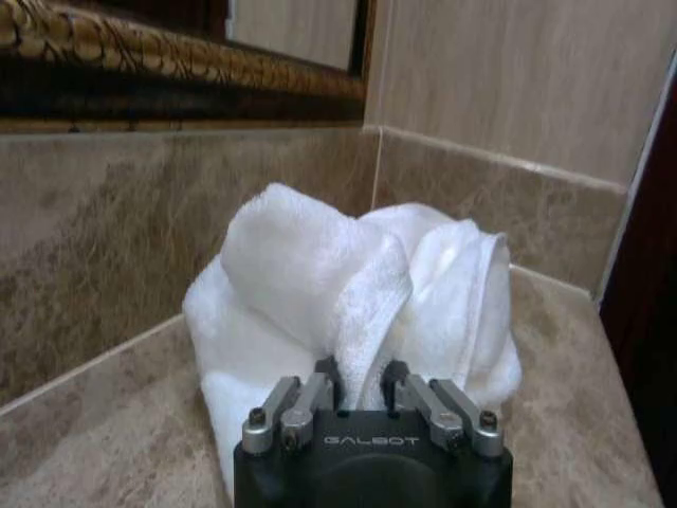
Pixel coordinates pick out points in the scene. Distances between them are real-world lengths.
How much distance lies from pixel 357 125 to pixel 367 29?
98 millimetres

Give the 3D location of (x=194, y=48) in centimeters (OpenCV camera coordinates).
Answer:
(-11.2, -11.9, 25.9)

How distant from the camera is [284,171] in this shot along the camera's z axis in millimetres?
387

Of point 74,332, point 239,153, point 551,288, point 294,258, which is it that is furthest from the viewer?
point 551,288

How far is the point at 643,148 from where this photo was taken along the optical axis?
0.441 metres

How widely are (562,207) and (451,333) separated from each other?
15.27 inches

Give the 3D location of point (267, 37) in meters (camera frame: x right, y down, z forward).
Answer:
(-0.137, -0.300, 0.626)

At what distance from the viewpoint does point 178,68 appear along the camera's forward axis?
255 millimetres

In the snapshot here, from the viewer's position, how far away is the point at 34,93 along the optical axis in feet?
0.601

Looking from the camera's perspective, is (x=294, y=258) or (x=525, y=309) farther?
(x=525, y=309)

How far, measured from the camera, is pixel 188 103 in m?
0.263

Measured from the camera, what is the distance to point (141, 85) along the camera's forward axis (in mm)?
228

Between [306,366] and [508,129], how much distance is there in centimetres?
45.9

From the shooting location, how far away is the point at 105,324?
0.258 m

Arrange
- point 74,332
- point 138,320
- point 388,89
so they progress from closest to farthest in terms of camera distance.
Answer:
point 74,332 → point 138,320 → point 388,89

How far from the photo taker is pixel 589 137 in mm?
470

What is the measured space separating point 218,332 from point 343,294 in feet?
0.290

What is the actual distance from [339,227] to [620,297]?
1.554 ft

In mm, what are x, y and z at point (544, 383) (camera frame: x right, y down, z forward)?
(175, 82, 296)

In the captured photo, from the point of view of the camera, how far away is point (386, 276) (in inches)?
7.38

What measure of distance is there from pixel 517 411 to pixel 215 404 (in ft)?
0.720

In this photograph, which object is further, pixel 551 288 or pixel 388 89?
pixel 388 89
